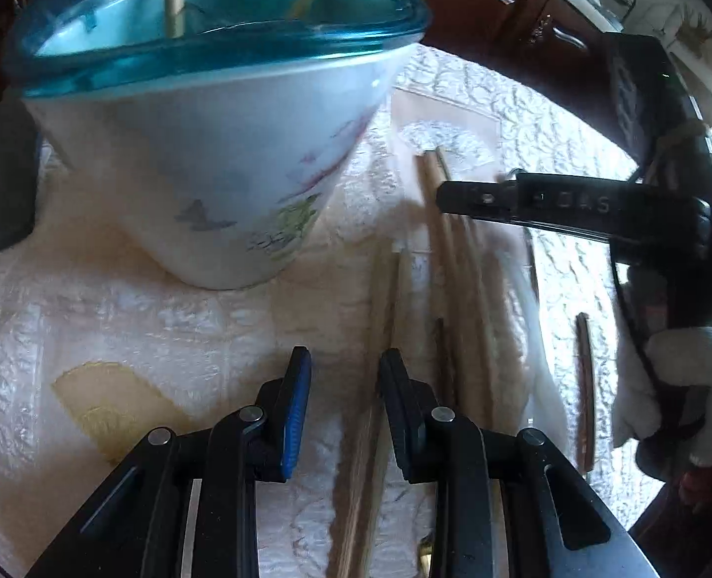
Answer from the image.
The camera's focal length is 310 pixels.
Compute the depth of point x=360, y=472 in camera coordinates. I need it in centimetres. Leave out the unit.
11.3
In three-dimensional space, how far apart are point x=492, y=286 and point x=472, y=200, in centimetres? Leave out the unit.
5.0
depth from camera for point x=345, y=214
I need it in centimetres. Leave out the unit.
16.0
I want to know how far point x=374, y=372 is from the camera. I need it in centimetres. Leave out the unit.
13.3
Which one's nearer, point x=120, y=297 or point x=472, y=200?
point x=120, y=297
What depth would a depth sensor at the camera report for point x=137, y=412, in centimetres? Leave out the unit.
9.5
